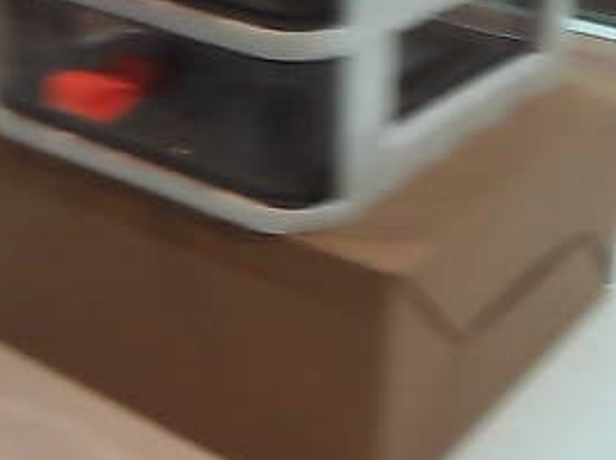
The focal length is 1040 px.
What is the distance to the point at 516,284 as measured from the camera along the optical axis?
1.084ft

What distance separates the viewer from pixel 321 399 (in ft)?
0.973

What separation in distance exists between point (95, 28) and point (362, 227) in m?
0.090

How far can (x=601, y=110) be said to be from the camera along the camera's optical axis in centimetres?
35.7

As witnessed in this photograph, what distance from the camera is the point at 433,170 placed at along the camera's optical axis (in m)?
0.314

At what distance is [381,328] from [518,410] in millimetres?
104

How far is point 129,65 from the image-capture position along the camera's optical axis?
0.956 feet

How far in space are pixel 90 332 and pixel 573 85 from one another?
7.48 inches

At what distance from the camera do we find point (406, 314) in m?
0.275

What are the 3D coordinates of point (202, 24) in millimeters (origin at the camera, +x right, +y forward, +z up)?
(-25, 264, 51)

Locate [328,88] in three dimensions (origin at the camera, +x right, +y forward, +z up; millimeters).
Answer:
(5, 267, 36)

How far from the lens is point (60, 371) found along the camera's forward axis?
0.376 meters

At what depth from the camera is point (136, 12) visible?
27.6 centimetres

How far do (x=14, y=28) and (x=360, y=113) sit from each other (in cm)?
10.5

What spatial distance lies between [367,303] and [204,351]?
0.069m

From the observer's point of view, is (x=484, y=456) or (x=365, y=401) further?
(x=484, y=456)

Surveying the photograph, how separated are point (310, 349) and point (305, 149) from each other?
5.7 cm

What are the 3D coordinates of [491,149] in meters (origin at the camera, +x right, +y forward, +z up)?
(0.058, 0.327, 0.026)

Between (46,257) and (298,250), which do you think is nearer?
(298,250)

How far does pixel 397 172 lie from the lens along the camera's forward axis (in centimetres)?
30.5
